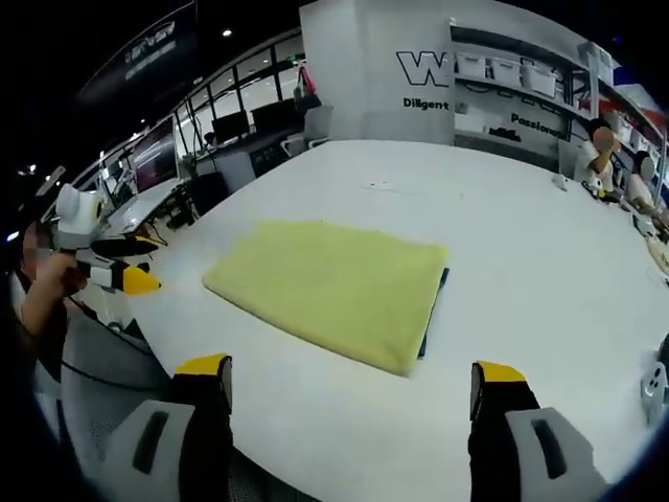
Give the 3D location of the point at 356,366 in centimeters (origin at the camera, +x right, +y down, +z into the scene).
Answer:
(1.0, 11.0, 21.3)

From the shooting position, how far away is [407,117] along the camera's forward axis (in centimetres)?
102.2

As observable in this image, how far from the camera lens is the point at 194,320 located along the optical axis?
0.915ft

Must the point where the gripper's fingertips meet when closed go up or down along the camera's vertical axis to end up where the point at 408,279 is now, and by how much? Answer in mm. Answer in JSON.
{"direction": "up", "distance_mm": 31}

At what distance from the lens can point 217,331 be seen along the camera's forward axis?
26.3cm

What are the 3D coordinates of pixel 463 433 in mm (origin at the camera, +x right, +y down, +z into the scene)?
(109, 162, 138)

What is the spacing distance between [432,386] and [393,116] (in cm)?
127.1

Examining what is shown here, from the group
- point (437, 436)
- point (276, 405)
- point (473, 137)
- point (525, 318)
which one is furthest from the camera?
point (473, 137)

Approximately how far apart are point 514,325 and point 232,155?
8.145 ft

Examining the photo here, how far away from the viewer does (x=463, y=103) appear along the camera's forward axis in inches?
60.97

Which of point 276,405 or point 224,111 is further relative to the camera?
point 224,111

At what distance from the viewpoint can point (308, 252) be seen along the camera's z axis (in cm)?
36.3

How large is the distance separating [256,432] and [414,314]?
225mm

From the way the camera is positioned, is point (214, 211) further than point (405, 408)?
Yes

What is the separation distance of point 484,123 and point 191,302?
232.6 centimetres

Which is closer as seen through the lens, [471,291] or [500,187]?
[471,291]

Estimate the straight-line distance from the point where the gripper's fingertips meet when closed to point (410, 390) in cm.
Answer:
10.5

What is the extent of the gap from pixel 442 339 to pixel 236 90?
4.85 metres

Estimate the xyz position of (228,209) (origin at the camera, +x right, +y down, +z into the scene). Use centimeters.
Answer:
(-35.6, -15.6, 57.6)

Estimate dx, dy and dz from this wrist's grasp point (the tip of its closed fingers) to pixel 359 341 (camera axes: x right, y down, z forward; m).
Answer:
(0.001, 0.033, 0.106)

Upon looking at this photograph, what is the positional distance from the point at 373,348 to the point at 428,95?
2723 millimetres

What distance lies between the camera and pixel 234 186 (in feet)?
7.03

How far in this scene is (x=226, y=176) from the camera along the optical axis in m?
2.08

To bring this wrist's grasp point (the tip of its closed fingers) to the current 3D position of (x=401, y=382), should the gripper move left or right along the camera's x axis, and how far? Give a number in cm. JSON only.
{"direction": "right", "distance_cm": 4.3}

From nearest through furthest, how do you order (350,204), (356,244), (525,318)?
(525,318)
(356,244)
(350,204)

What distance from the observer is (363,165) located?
2.265 ft

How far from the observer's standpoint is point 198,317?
0.929ft
